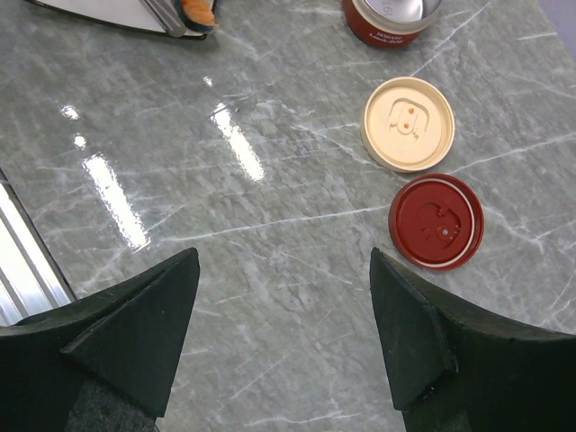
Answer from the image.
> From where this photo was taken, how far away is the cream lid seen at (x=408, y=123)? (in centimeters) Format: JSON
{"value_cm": 44.2}
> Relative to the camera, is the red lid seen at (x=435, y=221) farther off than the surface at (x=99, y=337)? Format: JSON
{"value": true}
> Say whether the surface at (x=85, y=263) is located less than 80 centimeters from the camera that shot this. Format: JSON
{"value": true}
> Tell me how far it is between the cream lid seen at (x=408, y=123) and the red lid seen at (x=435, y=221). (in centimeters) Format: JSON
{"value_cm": 12.7}
